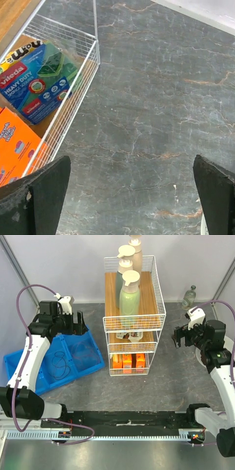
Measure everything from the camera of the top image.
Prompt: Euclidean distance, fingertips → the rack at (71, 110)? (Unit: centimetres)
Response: 27.6

